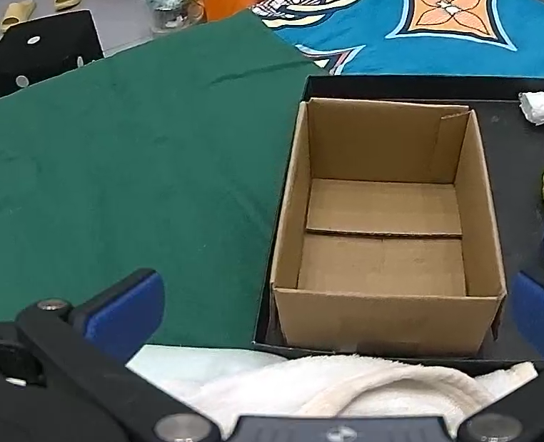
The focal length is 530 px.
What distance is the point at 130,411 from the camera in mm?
67

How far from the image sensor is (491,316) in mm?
321

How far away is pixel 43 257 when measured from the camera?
1.706 ft

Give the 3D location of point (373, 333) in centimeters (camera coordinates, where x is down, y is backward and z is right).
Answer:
(7.8, -35.5, 6.8)

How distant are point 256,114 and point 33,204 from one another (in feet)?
0.941

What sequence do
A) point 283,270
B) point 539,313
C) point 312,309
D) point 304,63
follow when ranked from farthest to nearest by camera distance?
point 304,63 → point 283,270 → point 312,309 → point 539,313

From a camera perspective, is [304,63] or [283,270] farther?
[304,63]

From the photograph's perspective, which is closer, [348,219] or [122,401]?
[122,401]

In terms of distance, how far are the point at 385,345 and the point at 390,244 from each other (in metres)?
0.119

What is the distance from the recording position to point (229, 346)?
0.433 m

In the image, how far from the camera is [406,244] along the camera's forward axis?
0.456m

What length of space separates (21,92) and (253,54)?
13.91 inches

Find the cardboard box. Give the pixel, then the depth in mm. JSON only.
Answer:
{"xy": [385, 224], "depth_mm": 472}

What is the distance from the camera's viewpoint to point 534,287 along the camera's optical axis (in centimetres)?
11.7

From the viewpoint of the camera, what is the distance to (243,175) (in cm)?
56.1

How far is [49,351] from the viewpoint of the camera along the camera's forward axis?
0.262 ft

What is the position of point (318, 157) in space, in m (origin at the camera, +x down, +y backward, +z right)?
(-0.060, -0.499, 0.044)

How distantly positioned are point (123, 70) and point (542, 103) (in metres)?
0.553
